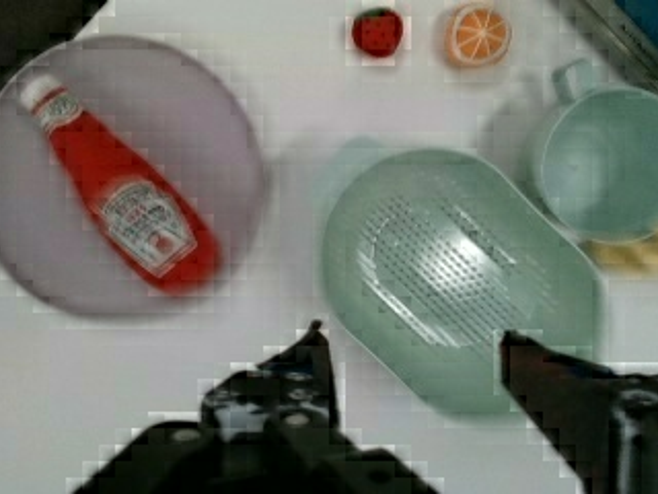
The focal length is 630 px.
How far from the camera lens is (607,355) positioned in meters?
0.606

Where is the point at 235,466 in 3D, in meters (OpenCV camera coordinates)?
(-0.016, 0.036, 0.105)

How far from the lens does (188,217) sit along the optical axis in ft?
1.751

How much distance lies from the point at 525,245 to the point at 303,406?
47.1 cm

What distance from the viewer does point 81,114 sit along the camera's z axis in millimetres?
527

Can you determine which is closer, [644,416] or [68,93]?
[644,416]

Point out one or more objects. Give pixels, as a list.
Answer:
- grey round plate (58,278)
- orange slice (478,33)
- red toy strawberry (377,31)
- red ketchup bottle (124,202)

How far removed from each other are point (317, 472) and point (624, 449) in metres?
0.068

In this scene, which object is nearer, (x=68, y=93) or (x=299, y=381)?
(x=299, y=381)

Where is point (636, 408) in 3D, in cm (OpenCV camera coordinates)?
(5.8, 3.0, 12.3)

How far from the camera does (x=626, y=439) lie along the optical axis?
0.404 feet

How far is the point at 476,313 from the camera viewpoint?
57.1cm

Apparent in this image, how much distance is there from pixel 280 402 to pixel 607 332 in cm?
55.9

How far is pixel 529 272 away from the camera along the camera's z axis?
559mm

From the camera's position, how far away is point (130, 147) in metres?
0.550

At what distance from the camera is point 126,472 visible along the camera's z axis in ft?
0.306
